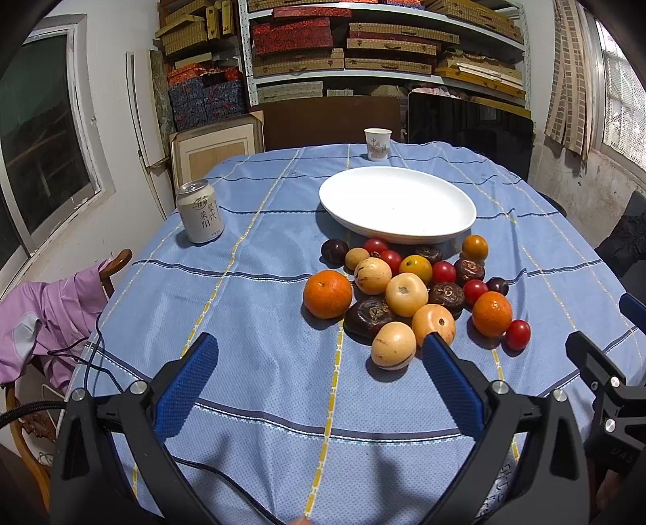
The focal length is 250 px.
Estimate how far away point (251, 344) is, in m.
0.222
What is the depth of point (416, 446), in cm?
13.7
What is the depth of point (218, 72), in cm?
126.3
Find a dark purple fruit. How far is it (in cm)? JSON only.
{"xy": [335, 248], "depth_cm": 29.5}
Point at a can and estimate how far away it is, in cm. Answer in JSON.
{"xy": [198, 208], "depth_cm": 32.8}
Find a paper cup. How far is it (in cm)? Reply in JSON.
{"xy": [378, 139], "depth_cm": 57.1}
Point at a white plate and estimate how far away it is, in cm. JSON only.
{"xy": [393, 204], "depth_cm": 40.1}
